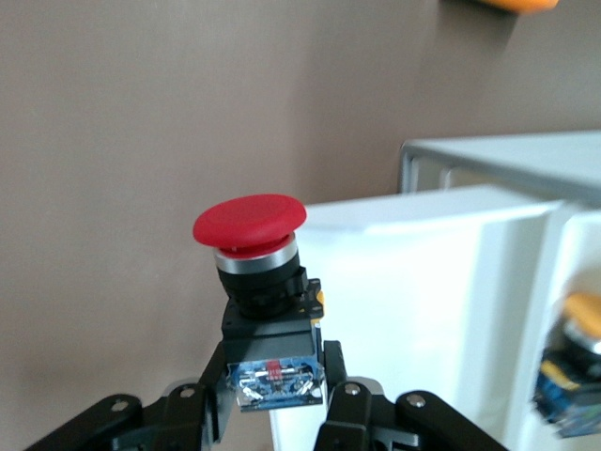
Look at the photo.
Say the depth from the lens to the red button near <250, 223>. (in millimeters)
119 millimeters

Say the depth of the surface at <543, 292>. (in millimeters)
240 millimeters

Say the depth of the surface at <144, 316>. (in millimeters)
406 millimeters

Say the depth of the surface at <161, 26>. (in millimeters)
311 millimeters

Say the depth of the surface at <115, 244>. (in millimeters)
372 millimeters

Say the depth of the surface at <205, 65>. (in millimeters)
328 millimeters

